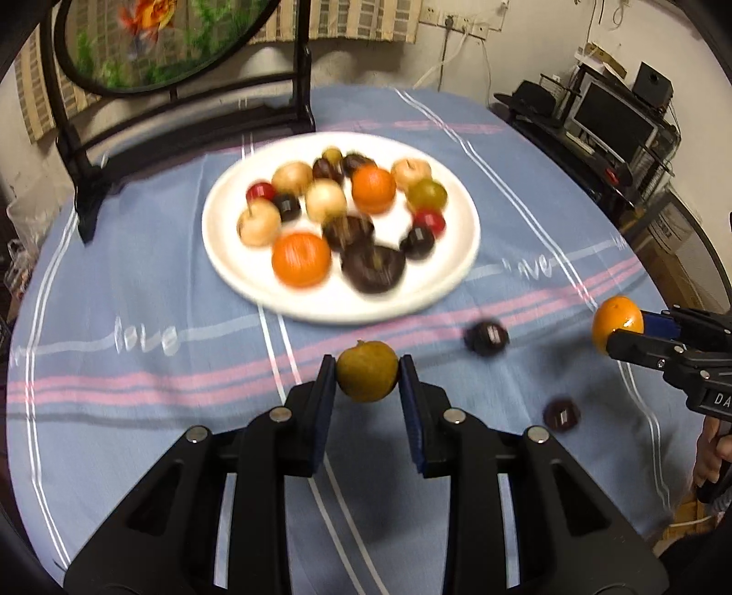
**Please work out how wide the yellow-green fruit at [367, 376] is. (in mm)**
Probably around 26 mm.

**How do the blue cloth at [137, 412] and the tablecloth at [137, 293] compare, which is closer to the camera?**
Closer: the blue cloth

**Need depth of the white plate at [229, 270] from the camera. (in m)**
Its depth is about 0.185 m.

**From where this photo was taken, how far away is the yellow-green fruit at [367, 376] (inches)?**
It's 4.3 in away.

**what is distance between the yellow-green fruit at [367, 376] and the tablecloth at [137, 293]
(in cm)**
That's roughly 22.8 cm.

